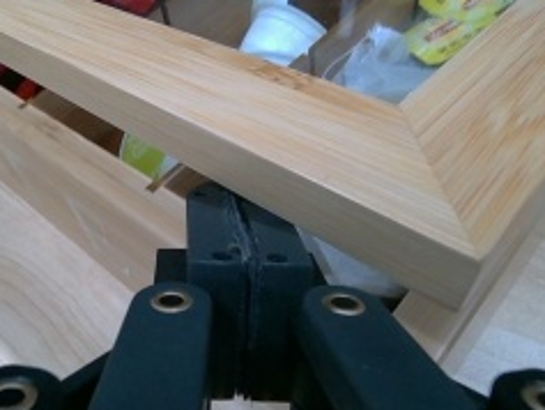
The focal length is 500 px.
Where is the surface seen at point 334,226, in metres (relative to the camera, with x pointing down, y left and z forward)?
(0.004, -0.010, 0.087)

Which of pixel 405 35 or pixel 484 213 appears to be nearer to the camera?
pixel 484 213

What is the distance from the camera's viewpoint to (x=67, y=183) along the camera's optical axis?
0.505ft

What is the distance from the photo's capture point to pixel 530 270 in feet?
0.639

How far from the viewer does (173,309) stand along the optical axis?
2.73 inches

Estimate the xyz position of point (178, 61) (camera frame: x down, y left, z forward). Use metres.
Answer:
(-0.034, 0.023, 0.118)

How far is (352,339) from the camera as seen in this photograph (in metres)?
0.067

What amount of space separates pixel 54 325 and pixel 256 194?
139mm

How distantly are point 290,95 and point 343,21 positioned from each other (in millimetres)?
87

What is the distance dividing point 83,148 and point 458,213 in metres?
0.108

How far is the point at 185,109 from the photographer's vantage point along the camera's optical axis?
97 mm

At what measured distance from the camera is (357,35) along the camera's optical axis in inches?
7.04

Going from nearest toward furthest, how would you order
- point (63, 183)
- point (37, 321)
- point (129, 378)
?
point (129, 378) < point (63, 183) < point (37, 321)

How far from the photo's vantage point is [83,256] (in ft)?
0.695

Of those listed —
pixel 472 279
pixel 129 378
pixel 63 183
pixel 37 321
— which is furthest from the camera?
pixel 37 321

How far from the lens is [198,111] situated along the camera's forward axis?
0.096 meters

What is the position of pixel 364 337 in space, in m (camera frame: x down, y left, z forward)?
(0.017, -0.012, 0.068)

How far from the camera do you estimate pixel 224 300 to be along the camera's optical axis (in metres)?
0.081

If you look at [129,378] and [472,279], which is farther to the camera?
[472,279]

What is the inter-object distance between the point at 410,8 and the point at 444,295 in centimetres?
15.6

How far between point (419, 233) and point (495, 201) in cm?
1.4

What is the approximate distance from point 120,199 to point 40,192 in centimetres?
8.9

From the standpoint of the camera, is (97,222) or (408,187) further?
(97,222)
